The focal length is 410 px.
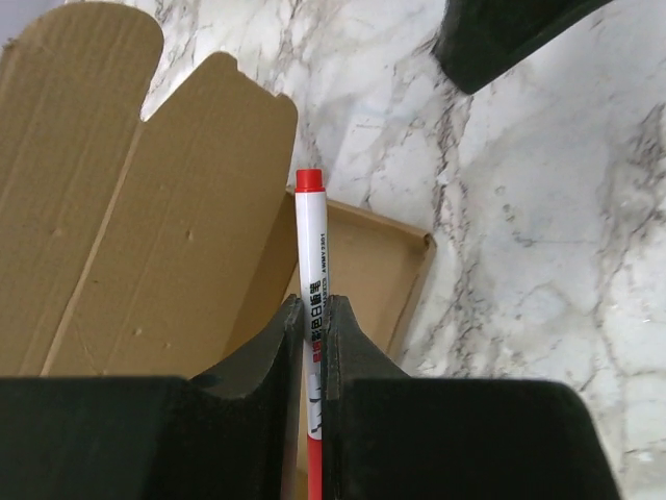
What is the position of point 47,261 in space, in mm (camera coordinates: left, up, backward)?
(120, -3, -167)

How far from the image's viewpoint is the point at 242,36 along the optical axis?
333 millimetres

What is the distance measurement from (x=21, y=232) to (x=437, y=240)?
0.716ft

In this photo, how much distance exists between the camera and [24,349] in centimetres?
16.9

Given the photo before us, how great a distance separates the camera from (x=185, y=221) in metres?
0.204

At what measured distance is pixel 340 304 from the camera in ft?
0.435

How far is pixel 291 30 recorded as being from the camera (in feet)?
1.051

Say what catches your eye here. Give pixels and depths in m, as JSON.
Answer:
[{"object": "red-capped pen", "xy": [311, 234], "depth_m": 0.137}, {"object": "open paper box", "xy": [366, 266], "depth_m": 0.277}]

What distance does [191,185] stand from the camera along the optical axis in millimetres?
201

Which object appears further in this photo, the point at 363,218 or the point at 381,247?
the point at 381,247

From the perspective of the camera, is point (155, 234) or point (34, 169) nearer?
point (34, 169)

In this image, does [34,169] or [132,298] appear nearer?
[34,169]

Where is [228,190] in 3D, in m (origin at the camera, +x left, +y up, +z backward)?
(0.058, 0.035, -0.216)

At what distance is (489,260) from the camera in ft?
0.837

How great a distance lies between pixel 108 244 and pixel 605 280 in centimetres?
26.4

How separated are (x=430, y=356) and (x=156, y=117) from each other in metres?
0.203

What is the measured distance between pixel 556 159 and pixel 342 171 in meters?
0.138

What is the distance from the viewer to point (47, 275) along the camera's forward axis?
168mm
